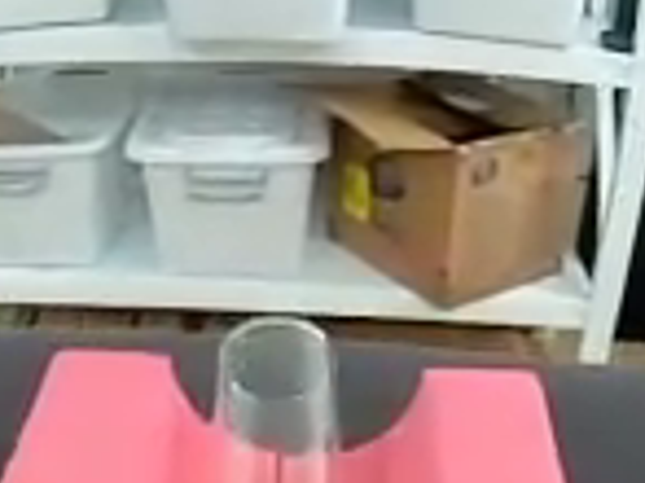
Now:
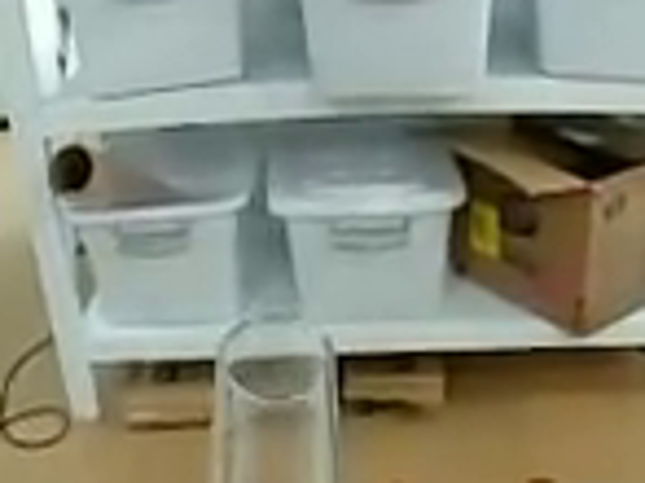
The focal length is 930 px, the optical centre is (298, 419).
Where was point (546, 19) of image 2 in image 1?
out of view
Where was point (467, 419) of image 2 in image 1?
hidden
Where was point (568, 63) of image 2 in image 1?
[440, 19]
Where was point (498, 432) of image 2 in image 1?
hidden
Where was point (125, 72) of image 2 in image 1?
out of view
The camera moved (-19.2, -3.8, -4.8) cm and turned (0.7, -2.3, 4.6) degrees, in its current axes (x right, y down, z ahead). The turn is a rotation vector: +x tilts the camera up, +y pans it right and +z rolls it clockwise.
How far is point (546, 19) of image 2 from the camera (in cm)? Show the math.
Match in image 1: out of view, so can't triangulate
Depth by eye ≈ 120.8 cm
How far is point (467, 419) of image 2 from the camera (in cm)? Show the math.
Match in image 1: hidden, so can't triangulate
Depth by eye ≈ 157.7 cm
